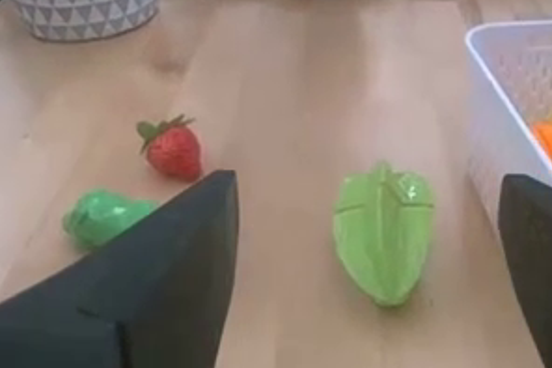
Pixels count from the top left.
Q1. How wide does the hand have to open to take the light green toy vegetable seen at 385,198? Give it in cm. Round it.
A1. approximately 5 cm

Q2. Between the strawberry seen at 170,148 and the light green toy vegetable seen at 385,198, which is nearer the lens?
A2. the light green toy vegetable

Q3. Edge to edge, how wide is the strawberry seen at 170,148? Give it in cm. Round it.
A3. approximately 3 cm

